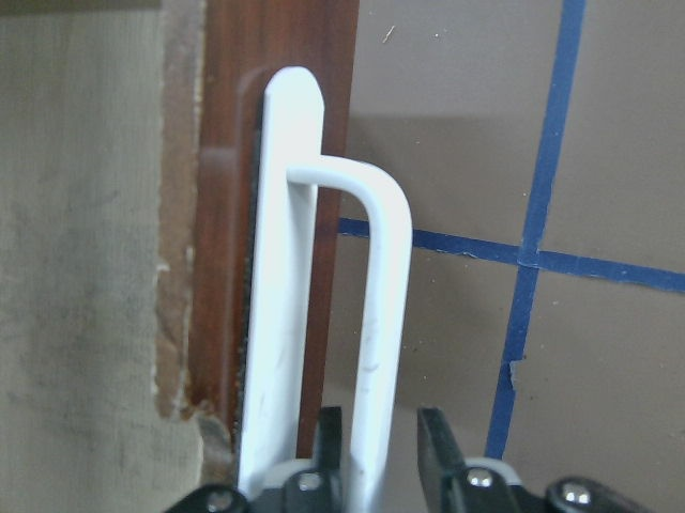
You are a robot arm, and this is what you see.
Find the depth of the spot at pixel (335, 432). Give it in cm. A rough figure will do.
about 14cm
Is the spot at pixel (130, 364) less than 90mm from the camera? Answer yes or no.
no
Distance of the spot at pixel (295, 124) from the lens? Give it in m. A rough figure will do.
about 0.12m
